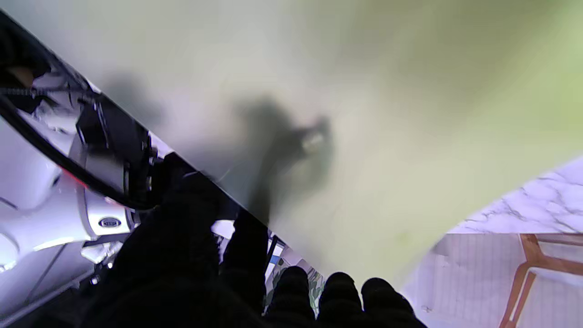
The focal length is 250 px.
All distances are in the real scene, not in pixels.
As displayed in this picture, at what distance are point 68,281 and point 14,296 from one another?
3.085ft

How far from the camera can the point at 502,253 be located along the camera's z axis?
18.41 inches

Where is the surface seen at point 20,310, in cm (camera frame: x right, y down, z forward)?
(-383.7, 195.4, 348.7)

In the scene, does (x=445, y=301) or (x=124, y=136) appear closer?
(x=124, y=136)

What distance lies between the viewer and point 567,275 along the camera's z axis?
394mm

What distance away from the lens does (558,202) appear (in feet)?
0.863

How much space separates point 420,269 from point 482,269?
0.112 m

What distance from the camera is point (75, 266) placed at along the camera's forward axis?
4231mm

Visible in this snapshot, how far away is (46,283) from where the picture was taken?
148.02 inches

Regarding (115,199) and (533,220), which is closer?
(115,199)

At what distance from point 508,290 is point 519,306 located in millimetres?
27

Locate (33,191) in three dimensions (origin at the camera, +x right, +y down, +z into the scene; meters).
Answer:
(-0.163, 0.011, 0.158)

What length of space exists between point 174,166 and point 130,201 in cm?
3.7

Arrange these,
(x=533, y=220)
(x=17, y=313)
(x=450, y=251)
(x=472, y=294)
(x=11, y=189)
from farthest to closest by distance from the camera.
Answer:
(x=17, y=313), (x=450, y=251), (x=472, y=294), (x=533, y=220), (x=11, y=189)

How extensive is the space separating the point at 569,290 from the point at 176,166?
60.6 cm

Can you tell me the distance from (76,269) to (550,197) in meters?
5.871

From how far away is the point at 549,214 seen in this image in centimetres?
28.6

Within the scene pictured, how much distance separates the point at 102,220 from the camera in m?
0.165

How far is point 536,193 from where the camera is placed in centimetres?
26.6

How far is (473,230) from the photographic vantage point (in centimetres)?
39.2

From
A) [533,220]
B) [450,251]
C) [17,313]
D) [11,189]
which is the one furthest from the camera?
[17,313]

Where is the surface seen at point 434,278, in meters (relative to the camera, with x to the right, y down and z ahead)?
(0.315, 0.222, 0.526)

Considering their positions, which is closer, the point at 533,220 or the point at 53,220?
the point at 53,220
